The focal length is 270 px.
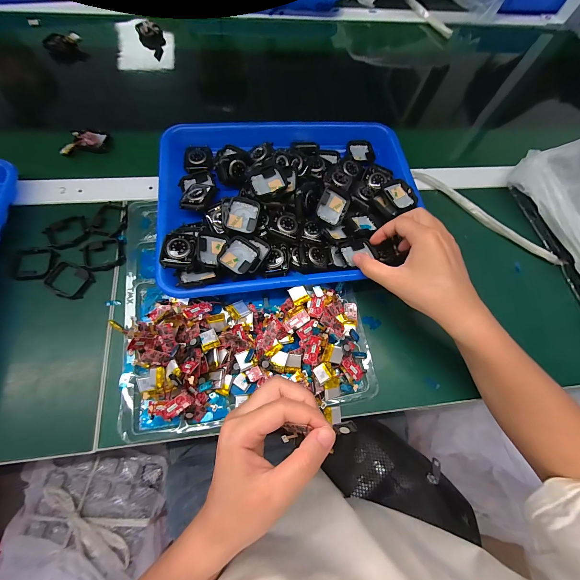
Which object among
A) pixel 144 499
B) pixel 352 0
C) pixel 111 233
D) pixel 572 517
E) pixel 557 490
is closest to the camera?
pixel 572 517

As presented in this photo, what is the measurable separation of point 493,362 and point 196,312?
28.9 centimetres

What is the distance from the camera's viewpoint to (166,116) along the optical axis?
973 mm

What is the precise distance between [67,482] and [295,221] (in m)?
0.859

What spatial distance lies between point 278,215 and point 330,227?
2.52 inches

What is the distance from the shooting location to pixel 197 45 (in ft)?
2.817

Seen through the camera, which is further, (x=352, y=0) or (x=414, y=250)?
(x=352, y=0)

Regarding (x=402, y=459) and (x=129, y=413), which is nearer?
(x=129, y=413)

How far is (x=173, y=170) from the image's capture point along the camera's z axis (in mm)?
345

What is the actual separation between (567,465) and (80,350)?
0.490 metres

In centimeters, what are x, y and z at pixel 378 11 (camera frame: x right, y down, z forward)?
(18.3, -57.5, 55.8)

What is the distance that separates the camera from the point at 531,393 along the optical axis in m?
0.244

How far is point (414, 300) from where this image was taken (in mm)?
262

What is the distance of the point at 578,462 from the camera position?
9.35 inches

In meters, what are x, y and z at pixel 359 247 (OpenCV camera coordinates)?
(0.085, -0.052, 0.331)

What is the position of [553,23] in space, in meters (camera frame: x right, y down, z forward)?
(0.575, -0.580, 0.589)

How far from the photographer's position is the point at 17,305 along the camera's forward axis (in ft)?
0.987

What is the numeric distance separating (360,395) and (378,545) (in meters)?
0.116

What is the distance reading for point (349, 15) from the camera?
1.865ft

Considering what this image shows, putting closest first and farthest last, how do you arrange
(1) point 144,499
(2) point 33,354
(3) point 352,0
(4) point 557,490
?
(4) point 557,490
(2) point 33,354
(3) point 352,0
(1) point 144,499

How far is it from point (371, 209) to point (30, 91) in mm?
1516

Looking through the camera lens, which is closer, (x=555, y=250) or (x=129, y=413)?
(x=129, y=413)

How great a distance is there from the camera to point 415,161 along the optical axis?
3.084ft
